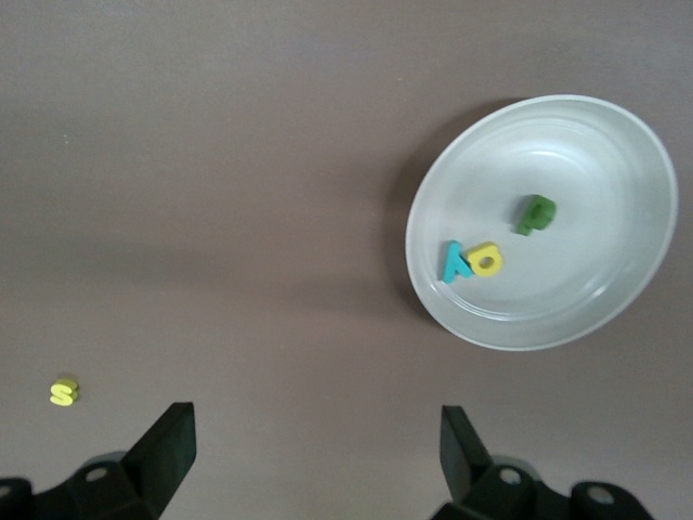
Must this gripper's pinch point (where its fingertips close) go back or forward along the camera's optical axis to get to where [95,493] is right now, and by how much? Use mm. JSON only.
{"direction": "back", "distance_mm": 66}

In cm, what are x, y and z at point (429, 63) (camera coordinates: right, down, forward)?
(5.5, -13.6, 28.6)

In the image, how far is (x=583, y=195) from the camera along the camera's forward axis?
31.8cm

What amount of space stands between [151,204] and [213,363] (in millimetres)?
152

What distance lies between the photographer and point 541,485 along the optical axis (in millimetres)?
103

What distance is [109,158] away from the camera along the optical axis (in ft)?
1.010

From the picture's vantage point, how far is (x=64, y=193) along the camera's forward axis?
318 mm

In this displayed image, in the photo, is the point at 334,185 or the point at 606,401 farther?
the point at 606,401

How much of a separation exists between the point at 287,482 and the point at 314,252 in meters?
0.263

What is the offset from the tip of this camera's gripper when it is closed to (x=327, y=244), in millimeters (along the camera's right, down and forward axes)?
(-7, -74, 173)

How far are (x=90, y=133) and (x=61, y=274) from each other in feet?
0.405

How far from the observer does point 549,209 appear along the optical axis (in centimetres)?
31.1

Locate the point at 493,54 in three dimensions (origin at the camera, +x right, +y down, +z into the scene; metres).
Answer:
(0.098, -0.141, 0.284)

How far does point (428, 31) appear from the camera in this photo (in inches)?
10.96

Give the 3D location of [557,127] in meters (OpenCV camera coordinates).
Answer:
(0.147, -0.095, 0.295)

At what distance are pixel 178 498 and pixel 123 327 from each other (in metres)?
0.215

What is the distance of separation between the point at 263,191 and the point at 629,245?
288 millimetres

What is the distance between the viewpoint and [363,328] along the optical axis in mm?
367

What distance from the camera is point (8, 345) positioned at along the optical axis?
37.0 cm

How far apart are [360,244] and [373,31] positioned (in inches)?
5.96

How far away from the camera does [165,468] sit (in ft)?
0.409

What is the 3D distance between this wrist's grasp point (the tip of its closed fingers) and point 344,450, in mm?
290

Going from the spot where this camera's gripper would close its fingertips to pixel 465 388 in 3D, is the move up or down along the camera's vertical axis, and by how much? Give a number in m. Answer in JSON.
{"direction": "down", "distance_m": 0.060}

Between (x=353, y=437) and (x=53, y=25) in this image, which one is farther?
(x=353, y=437)

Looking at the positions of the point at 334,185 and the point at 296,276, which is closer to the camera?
the point at 334,185
